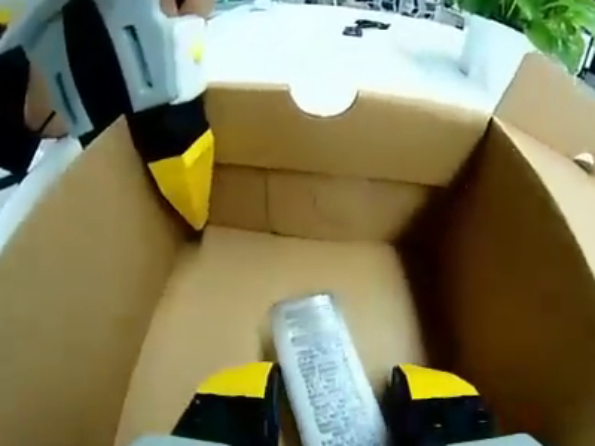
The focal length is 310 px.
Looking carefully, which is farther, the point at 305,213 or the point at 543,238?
the point at 305,213

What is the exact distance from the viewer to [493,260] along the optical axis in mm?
115

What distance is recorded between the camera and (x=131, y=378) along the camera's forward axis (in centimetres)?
12.3

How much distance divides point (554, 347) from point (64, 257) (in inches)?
6.43

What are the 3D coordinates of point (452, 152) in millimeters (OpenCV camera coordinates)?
(73, -34, 133)

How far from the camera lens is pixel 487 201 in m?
0.12

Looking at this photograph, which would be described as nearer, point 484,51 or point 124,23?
point 124,23

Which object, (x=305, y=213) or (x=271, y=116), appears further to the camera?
(x=305, y=213)

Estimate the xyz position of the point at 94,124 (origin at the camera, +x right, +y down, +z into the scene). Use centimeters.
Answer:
(-9.1, -4.3, 11.3)

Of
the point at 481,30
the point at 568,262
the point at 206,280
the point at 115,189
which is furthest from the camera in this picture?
the point at 481,30

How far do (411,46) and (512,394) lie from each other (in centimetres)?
76.5

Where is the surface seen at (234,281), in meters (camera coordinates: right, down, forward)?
(-0.034, 0.032, 0.166)

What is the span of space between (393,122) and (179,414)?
160mm

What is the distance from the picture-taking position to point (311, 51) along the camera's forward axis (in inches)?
20.27

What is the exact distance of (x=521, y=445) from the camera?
45 millimetres

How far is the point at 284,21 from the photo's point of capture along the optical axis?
788 mm

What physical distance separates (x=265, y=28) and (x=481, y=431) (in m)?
0.84

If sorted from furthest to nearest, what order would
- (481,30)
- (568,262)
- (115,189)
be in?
(481,30)
(115,189)
(568,262)

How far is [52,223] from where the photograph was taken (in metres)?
0.08

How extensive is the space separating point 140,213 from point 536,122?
0.20 meters

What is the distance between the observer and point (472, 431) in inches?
2.26

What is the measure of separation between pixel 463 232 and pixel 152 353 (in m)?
0.17

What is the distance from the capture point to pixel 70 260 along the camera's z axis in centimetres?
8.7
